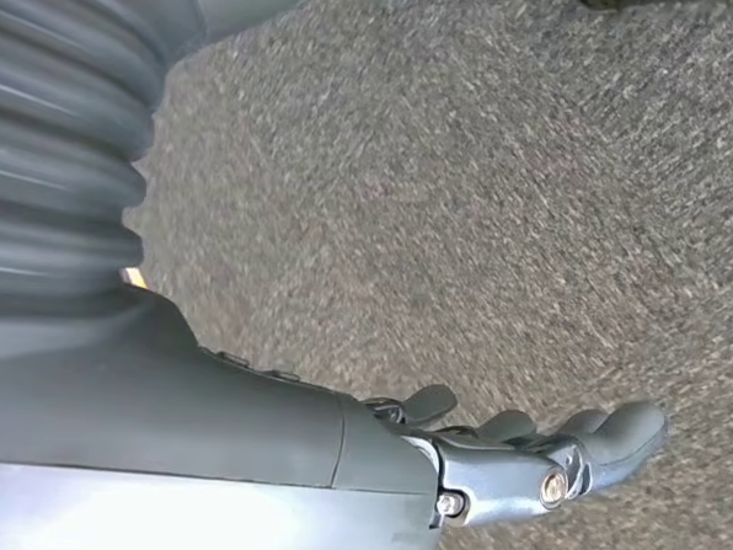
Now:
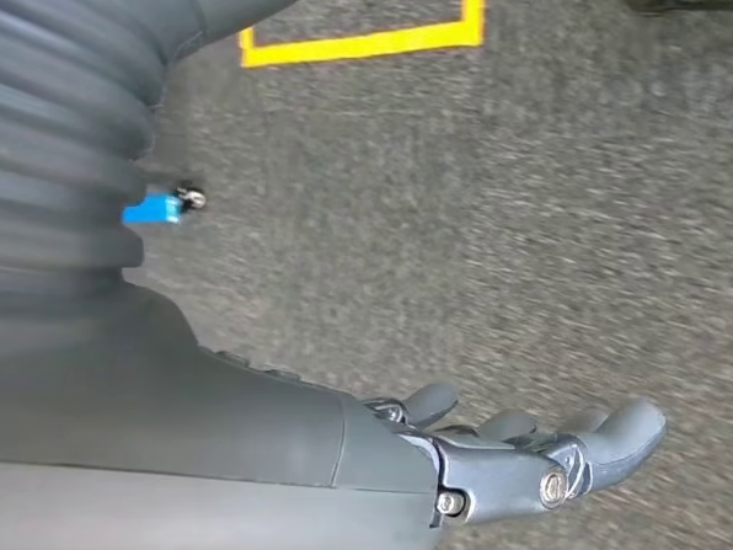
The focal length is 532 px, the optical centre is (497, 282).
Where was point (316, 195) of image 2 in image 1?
[308, 231]
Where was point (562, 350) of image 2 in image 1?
[578, 354]
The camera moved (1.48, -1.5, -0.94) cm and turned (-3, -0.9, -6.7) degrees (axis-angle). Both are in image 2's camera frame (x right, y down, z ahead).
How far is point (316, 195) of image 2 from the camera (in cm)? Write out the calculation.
Match in image 1: (308, 231)
Lens distortion: small
Corrected for the turn = (308, 231) rotated by (3, 0.9, 6.7) degrees = (325, 182)
Shift in y = 182 − 195 = -13 px
Pixels from centre = 182 − 282 = -100 px
Depth = (focal length × move down − pixels from centre × move ahead) ÷ shift = (532 × (-1.5) − (-100) × (-0.94)) ÷ (-13) = (-798 − 94) ÷ (-13) = -892 ÷ (-13) = 68.6 cm
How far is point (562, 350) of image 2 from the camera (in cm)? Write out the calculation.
Match in image 1: (578, 354)
Lens distortion: small
Corrected for the turn = (578, 354) rotated by (3, 0.9, 6.7) degrees = (579, 335)
Shift in x = 579 − 562 = 17 px
Pixels from centre = 579 − 497 = 82 px
Depth = (focal length × move right − pixels from centre × move ahead) ÷ shift = (532 × 1.48 − 82 × (-0.94)) ÷ 17 = (787.36 − (-77.08)) ÷ 17 = 864.44 ÷ 17 = 50.8 cm
